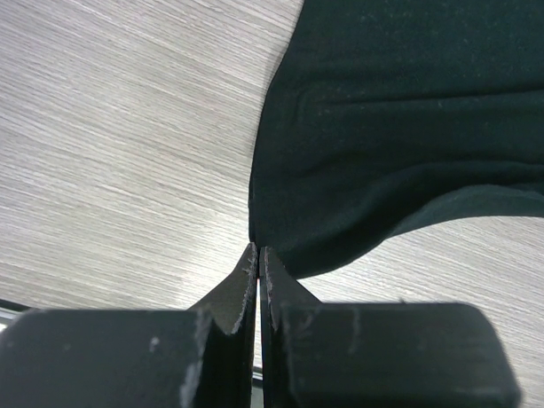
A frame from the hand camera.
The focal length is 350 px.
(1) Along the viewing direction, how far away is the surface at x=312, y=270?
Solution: 30.6 cm from the camera.
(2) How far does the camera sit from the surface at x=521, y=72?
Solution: Roughly 28.7 cm from the viewpoint.
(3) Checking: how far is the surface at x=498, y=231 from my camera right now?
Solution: The depth is 32.4 cm.
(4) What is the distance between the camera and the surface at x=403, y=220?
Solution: About 30.7 cm.
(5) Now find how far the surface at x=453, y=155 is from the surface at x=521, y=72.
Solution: 8.5 cm
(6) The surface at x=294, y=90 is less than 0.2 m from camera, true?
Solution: No
